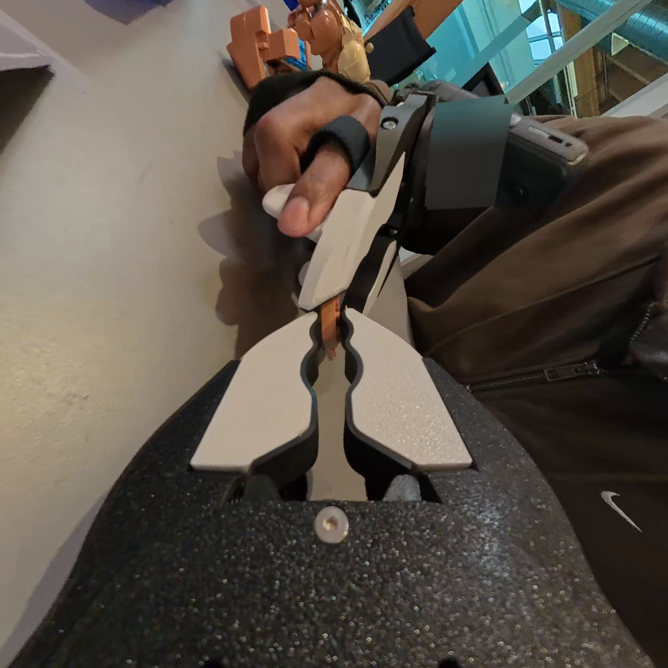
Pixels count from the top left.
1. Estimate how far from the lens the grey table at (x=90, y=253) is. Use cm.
11.7 cm.
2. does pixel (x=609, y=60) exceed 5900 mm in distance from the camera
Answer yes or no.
No.
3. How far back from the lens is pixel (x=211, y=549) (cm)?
4.7 cm.
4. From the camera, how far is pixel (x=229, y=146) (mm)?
214 mm.
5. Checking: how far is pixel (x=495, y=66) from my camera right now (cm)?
294.1 cm.
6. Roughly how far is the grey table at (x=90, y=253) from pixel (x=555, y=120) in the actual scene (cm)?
44.3 cm.
